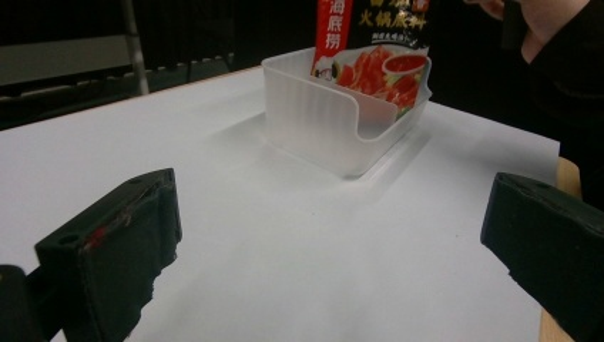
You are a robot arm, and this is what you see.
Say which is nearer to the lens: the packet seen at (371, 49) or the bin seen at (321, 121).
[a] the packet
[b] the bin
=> b
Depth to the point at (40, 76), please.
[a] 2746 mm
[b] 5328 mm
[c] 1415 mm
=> c
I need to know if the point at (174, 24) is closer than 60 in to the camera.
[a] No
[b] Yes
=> a
